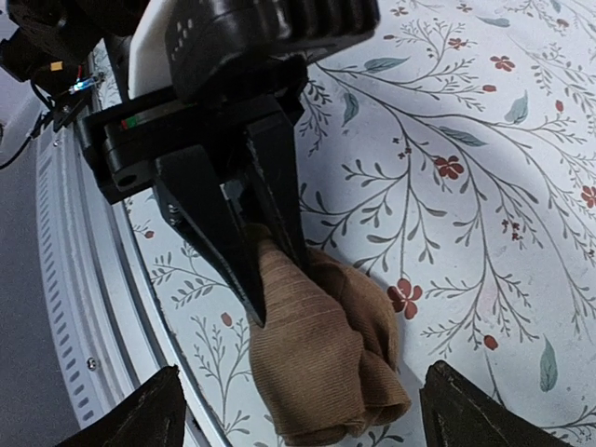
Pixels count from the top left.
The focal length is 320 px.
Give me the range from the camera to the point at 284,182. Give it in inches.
Roughly 4.9 inches.
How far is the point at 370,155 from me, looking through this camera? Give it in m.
It's 0.173 metres away.
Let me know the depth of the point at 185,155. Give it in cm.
10.4 centimetres from the camera.
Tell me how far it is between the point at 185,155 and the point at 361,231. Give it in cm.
Close to 9.5 centimetres.
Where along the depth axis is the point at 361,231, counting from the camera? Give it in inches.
I'd estimate 6.3 inches.
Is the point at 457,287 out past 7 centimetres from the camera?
yes
